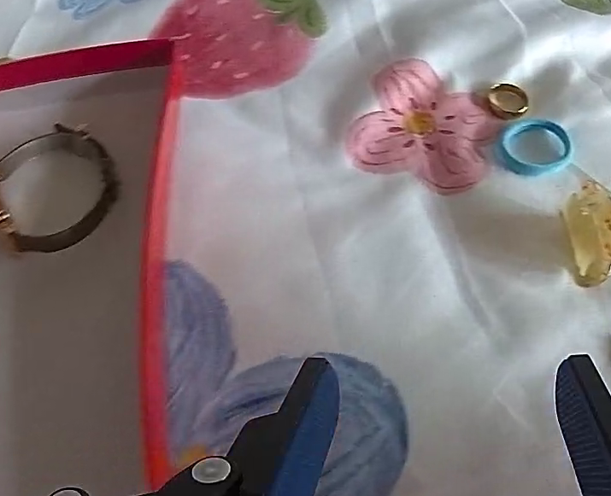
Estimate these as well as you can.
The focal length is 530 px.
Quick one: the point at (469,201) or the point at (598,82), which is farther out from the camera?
the point at (598,82)
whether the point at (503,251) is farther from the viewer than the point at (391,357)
yep
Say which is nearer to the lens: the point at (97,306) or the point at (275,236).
the point at (97,306)
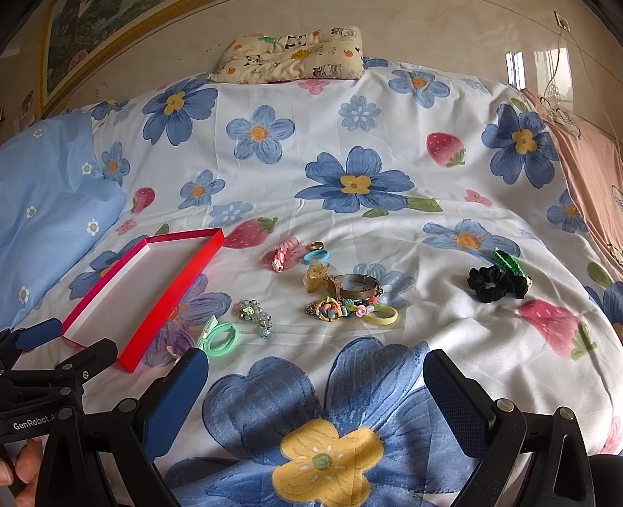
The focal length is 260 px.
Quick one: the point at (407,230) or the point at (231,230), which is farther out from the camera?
the point at (231,230)
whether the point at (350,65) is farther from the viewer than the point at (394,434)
yep
